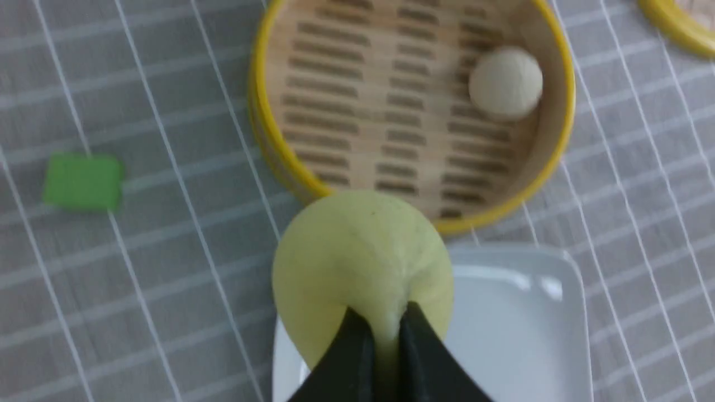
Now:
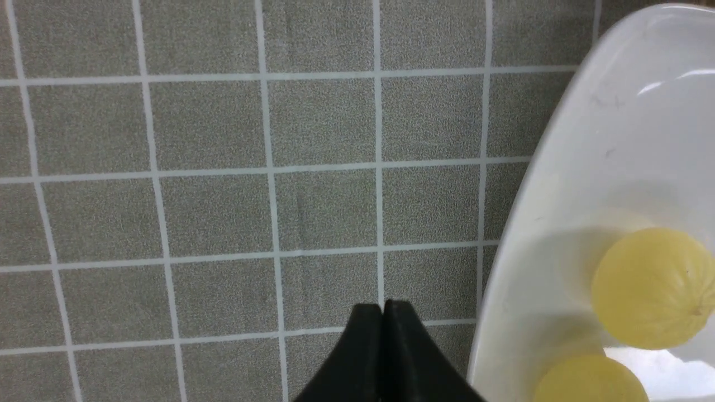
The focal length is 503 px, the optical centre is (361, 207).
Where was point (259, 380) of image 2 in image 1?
out of view
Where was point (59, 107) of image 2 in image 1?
out of view
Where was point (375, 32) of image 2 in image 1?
[153, 341]
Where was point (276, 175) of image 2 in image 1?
out of view
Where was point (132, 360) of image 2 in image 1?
out of view
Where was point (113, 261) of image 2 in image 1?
out of view
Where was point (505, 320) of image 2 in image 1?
out of view
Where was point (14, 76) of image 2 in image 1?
out of view
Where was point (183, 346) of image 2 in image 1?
out of view
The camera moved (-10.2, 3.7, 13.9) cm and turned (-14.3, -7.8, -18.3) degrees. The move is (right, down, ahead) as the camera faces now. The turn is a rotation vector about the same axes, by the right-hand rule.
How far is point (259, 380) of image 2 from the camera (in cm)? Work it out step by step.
Match in image 1: out of view, so can't triangulate
Estimated depth ≈ 24.4 cm
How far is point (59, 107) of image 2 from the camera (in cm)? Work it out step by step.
Match in image 1: out of view, so can't triangulate
Estimated depth ≈ 20.9 cm
